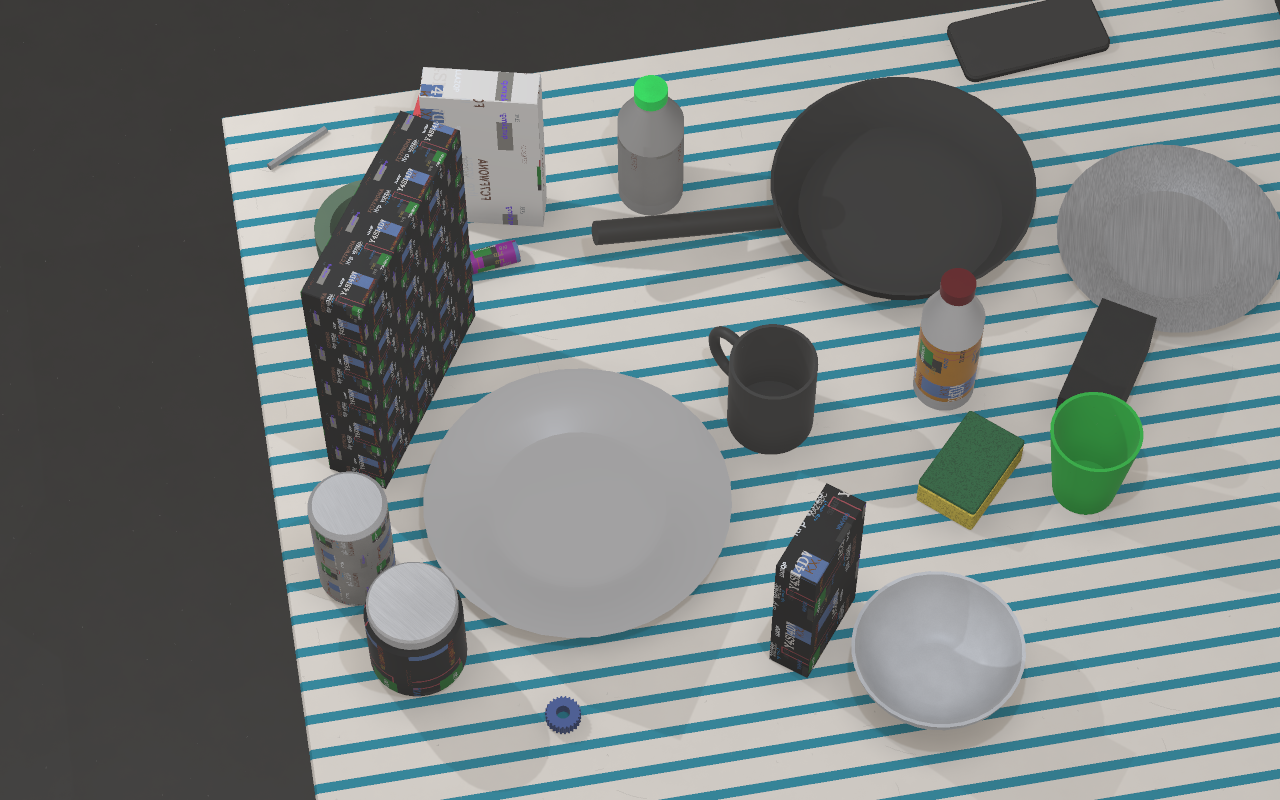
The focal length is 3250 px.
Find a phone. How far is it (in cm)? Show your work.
Pixel: (1027, 38)
Endpoints: (956, 54), (1100, 20)
Size in pixels = √((1100 − 956)² + (54 − 20)²) = 148 px
Physical size ≈ 14.3 cm
Distance from the camera = focal length × physical size / size in pixels = 3250 × 14.3 / 148 = 314.0 cm
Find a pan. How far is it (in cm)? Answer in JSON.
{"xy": [882, 189], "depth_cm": 297.2}
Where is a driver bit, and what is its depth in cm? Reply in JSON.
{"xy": [297, 148], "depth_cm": 299.4}
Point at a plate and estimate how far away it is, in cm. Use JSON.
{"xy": [1170, 236], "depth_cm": 294.4}
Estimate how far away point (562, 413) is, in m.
2.843
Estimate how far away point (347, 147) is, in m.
3.002
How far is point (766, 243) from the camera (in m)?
2.946
